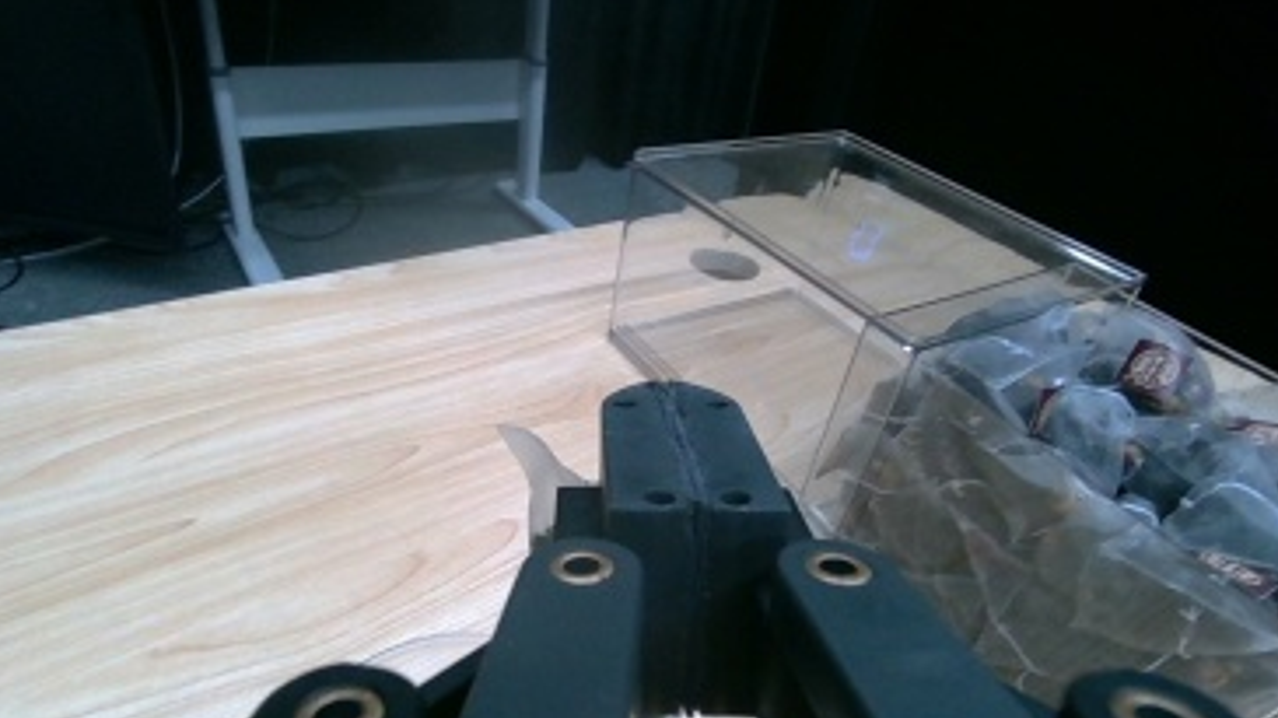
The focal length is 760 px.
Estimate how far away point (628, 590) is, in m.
0.069
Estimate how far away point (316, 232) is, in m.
1.820
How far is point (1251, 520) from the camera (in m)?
0.231
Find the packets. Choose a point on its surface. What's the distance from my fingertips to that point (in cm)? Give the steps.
Where the fingertips would meet: pixel (653, 453), depth ~ 11.4 cm
Packets: pixel (1108, 457), depth ~ 26.1 cm
Forward = object depth - fingertip depth = 26.1 - 11.4 = 14.7 cm
Right of the fingertips ~ 17.0 cm
Down from the fingertips ~ 1.1 cm
Straight-line distance = sqrt(forward**2 + right**2 + down**2) = sqrt(14.7**2 + 17.0**2 + 1.1**2) = 22.5 cm
